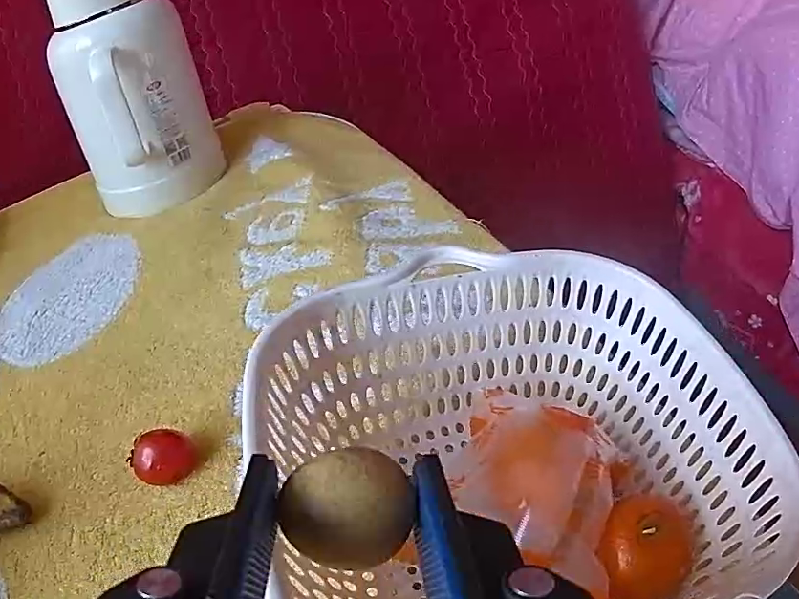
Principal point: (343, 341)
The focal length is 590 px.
(1) xyz of the brownish-green kiwi relative to the camera, in cm, axes x right, y down, z forward.
Solution: (0.2, 3.4, 10.6)
